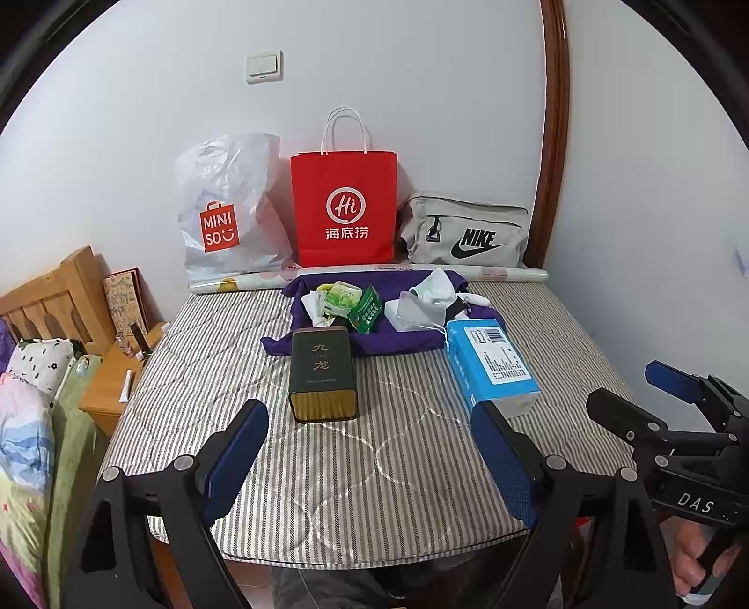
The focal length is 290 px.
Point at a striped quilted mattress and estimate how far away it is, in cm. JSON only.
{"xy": [375, 469], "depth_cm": 30.2}
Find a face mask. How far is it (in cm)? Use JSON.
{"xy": [431, 295], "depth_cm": 52.5}
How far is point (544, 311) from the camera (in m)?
0.58
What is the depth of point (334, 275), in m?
0.58
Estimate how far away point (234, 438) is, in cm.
8.4
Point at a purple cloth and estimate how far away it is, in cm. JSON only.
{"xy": [398, 340], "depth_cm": 43.8}
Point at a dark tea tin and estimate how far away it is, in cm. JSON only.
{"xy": [323, 375], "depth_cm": 33.2}
